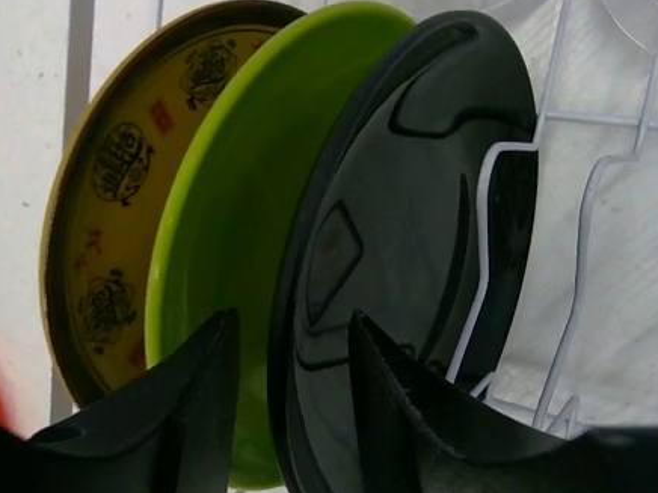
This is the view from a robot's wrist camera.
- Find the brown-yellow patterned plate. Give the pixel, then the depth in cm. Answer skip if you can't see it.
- 112,204, 16.2 cm
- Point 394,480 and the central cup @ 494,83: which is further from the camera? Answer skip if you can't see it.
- skip
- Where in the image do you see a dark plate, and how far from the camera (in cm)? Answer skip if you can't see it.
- 406,249, 16.3 cm
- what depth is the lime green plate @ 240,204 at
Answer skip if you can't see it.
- Around 14.1 cm.
